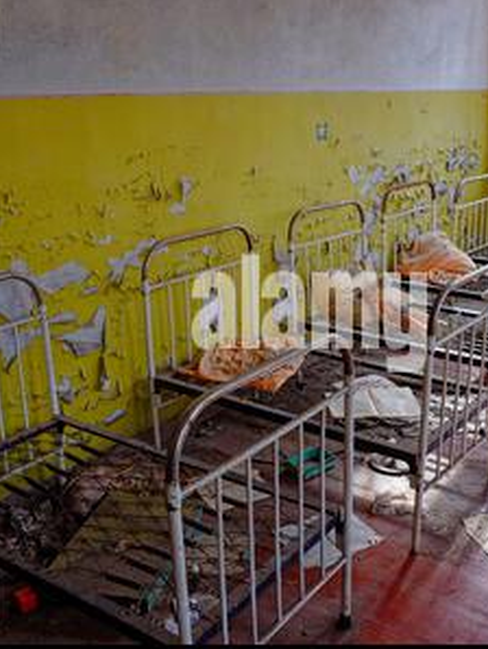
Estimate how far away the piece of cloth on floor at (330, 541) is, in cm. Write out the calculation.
Edges: (283, 543), (374, 530)
Real size ≈ 32.9 cm
Size in the image = √((374 - 283)² + (543 - 530)²) = 92 px
Focal length ≈ 770 px
Depth = focal length · real size / size in the image = 770 · 32.9 / 92 = 275.4 cm
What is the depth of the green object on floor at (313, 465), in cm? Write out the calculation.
Edges: (291, 471), (333, 452)
Real size ≈ 19.1 cm
Size in the image = √((333 - 291)² + (471 - 452)²) = 46 px
Depth = focal length · real size / size in the image = 770 · 19.1 / 46 = 319.7 cm
